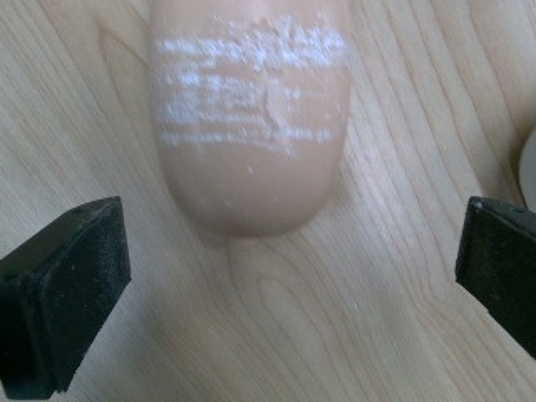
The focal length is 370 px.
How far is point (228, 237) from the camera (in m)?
0.13
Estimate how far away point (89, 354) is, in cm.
13.4
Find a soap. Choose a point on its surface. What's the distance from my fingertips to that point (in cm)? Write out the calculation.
Where the fingertips would meet: at (301, 222), depth: about 11.2 cm
Soap: at (252, 81), depth: about 9.2 cm
Forward = object depth - fingertip depth = 9.2 - 11.2 = -2.0 cm
Right of the fingertips: about -1.4 cm
Down from the fingertips: about -3.7 cm
Distance = sqrt(forward^2 + right^2 + down^2) = sqrt((-2.0)^2 + (-1.4)^2 + (-3.7)^2) = 4.4 cm
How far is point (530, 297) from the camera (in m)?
0.07
